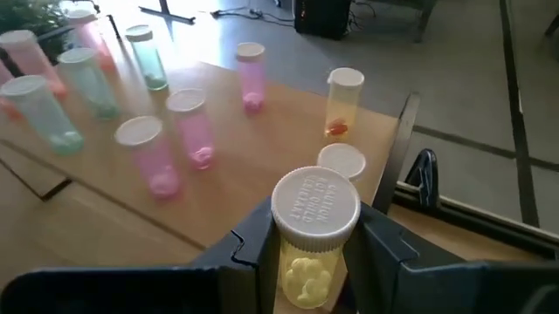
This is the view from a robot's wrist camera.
Q1. Is the strip of image to the left of the pink bottle at (187, 100) narrower than the strip to its right?
A1. Yes

Q2. To get the pink bottle at (187, 100) sharp after focusing on the yellow medicine bottle at (315, 196), would the focus have to move closer in?
A2. No

Q3. To shift a digital zoom from framing the pink bottle at (187, 100) to framing the yellow medicine bottle at (315, 196), which horizontal direction must the view pan in the image, left or right?
A3. Right

Q4. Suppose we store range-from-camera for the pink bottle at (187, 100) and the yellow medicine bottle at (315, 196). Which gets the minimum of the two ranges, the yellow medicine bottle at (315, 196) or the pink bottle at (187, 100)?
A4. The yellow medicine bottle

